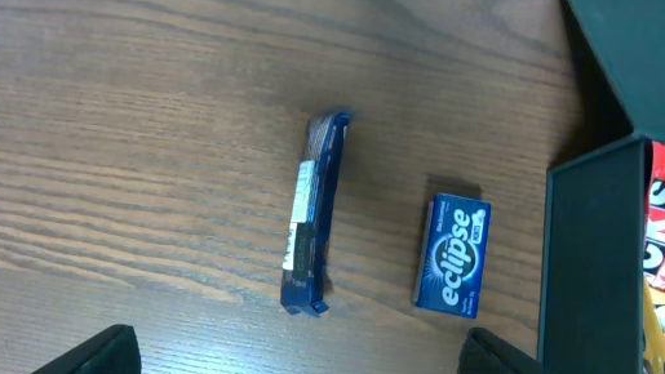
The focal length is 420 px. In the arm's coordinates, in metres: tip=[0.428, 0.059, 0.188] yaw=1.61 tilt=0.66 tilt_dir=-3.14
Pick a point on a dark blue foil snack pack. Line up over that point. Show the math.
Dark blue foil snack pack: at (306, 255)
Spot straight below the gripper: (286, 308)
Offset right in the picture ≈ 0.011 m
Offset up in the picture ≈ 0.033 m
Picture right, in the arm's axes = (cos(yaw), sin(yaw)) = (cos(1.61), sin(1.61)) = (-0.039, 0.999)
Picture up, in the arm's axes = (-sin(yaw), cos(yaw)) = (-0.999, -0.039)
Move = offset right * picture right + offset up * picture up = 0.011 * (-0.039, 0.999) + 0.033 * (-0.999, -0.039) = (-0.033, 0.010) m
Target = tip + move = (0.428, 0.059) + (-0.033, 0.010) = (0.395, 0.069) m
Distance to move = sqrt((-0.033)^2 + 0.010^2) = 0.034 m
Already lined up (within 0.02 m)? 0.034 >= 0.02, so no
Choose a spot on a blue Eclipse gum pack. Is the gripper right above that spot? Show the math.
Blue Eclipse gum pack: at (455, 243)
Spot straight below the gripper: (286, 308)
Offset right in the picture ≈ 0.109 m
Offset up in the picture ≈ 0.042 m
Picture right, in the arm's axes = (cos(yaw), sin(yaw)) = (cos(1.61), sin(1.61)) = (-0.039, 0.999)
Picture up, in the arm's axes = (-sin(yaw), cos(yaw)) = (-0.999, -0.039)
Move = offset right * picture right + offset up * picture up = 0.109 * (-0.039, 0.999) + 0.042 * (-0.999, -0.039) = (-0.046, 0.107) m
Target = tip + move = (0.428, 0.059) + (-0.046, 0.107) = (0.382, 0.166) m
Distance to move = sqrt((-0.046)^2 + 0.107^2) = 0.116 m
Lined up (within 0.02 m)? 0.116 >= 0.02, so no
